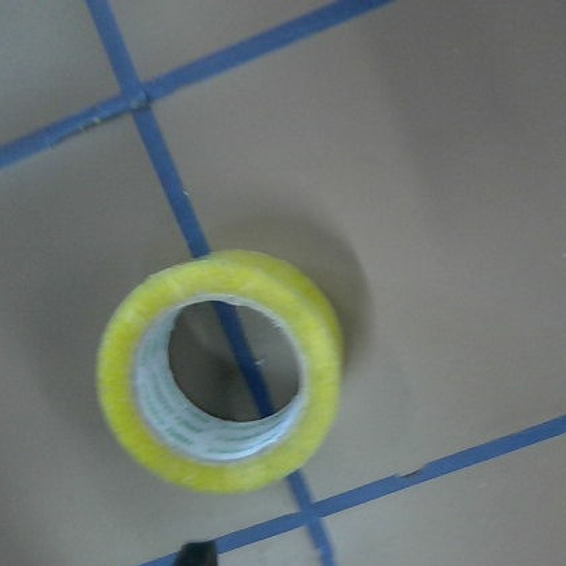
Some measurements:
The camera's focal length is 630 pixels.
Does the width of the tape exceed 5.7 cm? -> Yes.
